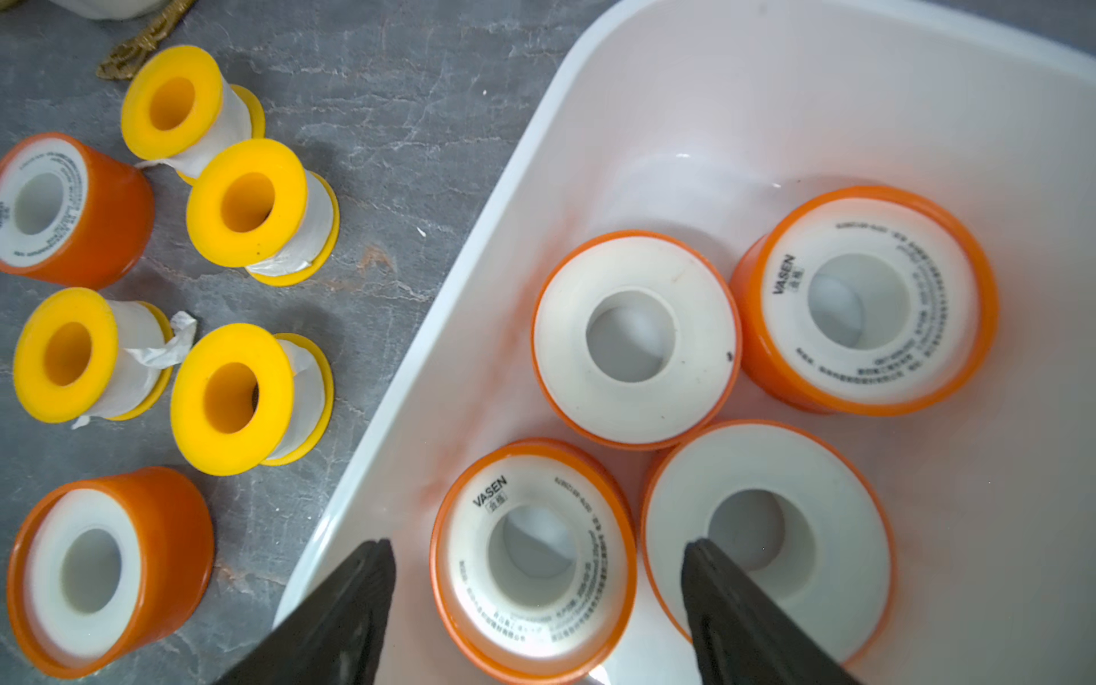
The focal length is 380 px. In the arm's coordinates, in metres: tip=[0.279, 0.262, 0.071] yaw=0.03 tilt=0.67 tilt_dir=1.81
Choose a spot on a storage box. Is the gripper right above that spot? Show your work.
Storage box: pixel (451, 331)
Spot straight below the gripper: (555, 523)
Offset right in the image: about -0.024 m
Offset up in the image: about 0.054 m
Image right, in the arm's axes = (cos(yaw), sin(yaw)) = (cos(0.03), sin(0.03)) = (1.000, 0.030)
Image up, in the arm's axes = (-sin(yaw), cos(yaw)) = (-0.030, 1.000)
Move = offset right * image right + offset up * image up = -0.024 * (1.000, 0.030) + 0.054 * (-0.030, 1.000) = (-0.026, 0.053) m
New position = tip + move = (0.279, 0.262) + (-0.026, 0.053) = (0.253, 0.315) m
Length of the move = sqrt((-0.026)^2 + 0.053^2) = 0.059 m
Lined up (within 0.02 m)? 0.059 >= 0.02, so no
